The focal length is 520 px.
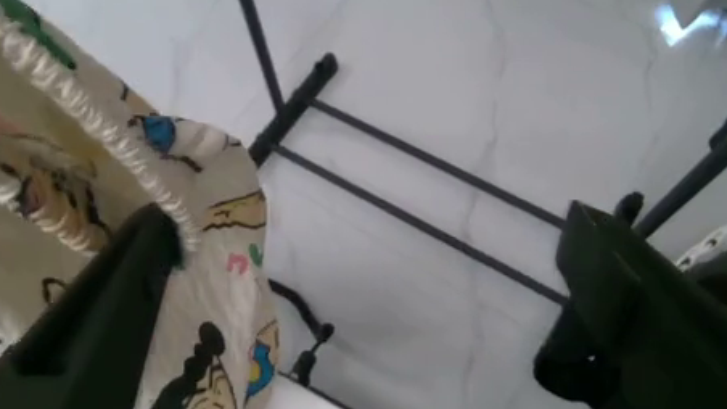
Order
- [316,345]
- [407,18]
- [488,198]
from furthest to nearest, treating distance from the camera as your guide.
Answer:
[407,18], [488,198], [316,345]

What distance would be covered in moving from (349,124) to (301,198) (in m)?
0.207

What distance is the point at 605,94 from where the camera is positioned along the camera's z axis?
1.179 metres

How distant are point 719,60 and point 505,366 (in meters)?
0.847

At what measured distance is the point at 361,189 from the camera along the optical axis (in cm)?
109.8

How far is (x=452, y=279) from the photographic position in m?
1.008

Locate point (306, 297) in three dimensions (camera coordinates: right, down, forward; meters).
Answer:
(-0.113, 0.180, 1.003)

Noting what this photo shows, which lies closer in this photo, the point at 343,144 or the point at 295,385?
the point at 295,385

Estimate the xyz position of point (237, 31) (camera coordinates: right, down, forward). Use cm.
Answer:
(-32.1, -43.6, 131.7)

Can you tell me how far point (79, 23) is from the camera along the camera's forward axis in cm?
135.6

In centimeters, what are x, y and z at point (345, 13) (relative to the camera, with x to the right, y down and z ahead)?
(-4.9, -47.5, 132.3)

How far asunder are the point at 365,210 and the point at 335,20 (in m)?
0.532

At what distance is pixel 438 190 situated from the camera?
1.091 meters

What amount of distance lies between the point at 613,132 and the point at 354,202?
567mm

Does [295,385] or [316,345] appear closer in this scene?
[295,385]

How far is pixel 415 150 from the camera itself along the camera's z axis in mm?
1133

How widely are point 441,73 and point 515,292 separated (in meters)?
0.532

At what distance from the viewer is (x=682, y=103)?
1158mm

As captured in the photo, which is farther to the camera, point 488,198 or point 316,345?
point 488,198

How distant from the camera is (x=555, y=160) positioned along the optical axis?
1112 mm

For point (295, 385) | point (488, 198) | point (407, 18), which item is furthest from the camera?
point (407, 18)

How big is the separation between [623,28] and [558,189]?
461mm

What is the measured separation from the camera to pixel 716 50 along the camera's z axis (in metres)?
1.212
